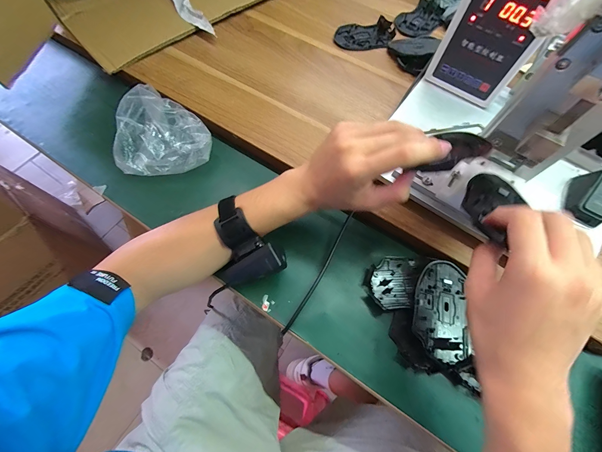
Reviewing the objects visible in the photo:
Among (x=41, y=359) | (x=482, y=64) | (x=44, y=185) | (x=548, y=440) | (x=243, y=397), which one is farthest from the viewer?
(x=44, y=185)

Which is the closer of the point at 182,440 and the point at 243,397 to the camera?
the point at 182,440

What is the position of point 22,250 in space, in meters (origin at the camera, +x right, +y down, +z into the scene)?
(-0.773, 0.067, 0.740)

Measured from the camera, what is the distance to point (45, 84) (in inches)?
17.90

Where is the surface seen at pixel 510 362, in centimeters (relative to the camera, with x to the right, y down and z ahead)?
(14.9, 9.7, 19.0)

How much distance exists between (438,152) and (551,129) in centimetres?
11.7

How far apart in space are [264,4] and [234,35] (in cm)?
10.5

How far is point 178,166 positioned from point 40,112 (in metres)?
0.264

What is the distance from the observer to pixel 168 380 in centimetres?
43.0

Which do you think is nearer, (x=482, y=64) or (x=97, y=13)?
(x=482, y=64)

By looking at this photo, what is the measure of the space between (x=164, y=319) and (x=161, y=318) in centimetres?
1.2

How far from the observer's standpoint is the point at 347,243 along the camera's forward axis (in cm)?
38.1

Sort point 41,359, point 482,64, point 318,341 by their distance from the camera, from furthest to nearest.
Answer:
point 482,64
point 318,341
point 41,359

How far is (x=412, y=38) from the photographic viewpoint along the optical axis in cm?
49.6

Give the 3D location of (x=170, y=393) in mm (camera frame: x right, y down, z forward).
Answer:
(-201, 258, 412)

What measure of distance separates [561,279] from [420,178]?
0.189 metres

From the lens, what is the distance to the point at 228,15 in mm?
498

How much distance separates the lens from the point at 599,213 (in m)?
0.319

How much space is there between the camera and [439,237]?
347mm

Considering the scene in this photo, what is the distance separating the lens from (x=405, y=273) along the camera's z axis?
348 millimetres

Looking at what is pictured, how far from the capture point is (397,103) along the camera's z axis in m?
0.420

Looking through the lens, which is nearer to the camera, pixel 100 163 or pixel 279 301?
pixel 279 301

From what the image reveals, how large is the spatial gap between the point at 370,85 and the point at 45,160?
1.525m
